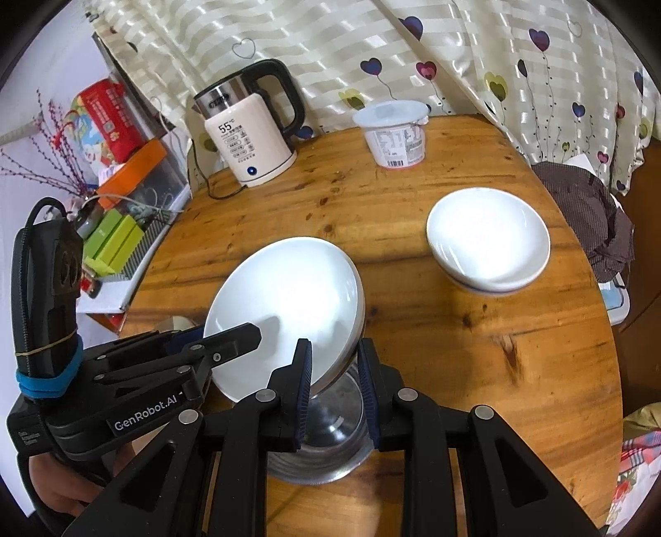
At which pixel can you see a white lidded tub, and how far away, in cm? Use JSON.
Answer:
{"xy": [395, 132], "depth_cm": 30.3}

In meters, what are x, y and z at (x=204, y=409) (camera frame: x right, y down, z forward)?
(-0.142, 0.146, 0.236)

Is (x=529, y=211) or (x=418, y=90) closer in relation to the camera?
(x=529, y=211)

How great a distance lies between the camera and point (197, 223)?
0.49 meters

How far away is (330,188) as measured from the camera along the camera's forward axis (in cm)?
38.9

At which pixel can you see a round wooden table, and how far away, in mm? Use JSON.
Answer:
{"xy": [455, 339], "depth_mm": 198}

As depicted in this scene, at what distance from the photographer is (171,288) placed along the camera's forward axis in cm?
39.1

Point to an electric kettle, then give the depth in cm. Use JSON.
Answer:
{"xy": [248, 132], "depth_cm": 40.0}

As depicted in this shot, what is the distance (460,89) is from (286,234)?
0.52 metres

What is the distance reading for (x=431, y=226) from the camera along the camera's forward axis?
199mm

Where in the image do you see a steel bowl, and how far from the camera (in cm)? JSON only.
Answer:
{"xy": [322, 442], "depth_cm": 17.9}

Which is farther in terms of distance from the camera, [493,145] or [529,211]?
[493,145]

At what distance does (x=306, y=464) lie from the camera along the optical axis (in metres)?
0.15

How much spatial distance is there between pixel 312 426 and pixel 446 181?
343mm

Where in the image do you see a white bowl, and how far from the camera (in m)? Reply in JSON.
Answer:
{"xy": [289, 306], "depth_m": 0.182}

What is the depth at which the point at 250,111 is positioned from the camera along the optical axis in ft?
1.23

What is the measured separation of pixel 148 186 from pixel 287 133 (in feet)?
1.59

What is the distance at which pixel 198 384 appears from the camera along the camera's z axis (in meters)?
0.10

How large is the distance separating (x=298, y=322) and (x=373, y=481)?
0.14 m

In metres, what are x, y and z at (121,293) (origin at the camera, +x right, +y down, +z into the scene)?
(-0.530, 0.034, 0.483)

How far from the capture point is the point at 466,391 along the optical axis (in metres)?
0.17

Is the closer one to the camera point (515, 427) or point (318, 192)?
point (515, 427)
